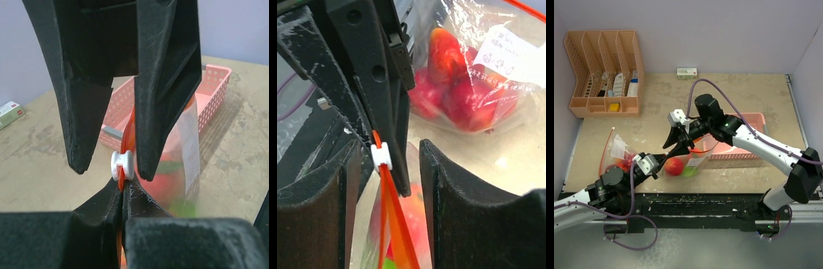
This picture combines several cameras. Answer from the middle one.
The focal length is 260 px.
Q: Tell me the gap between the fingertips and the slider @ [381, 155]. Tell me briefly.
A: approx 0.9cm
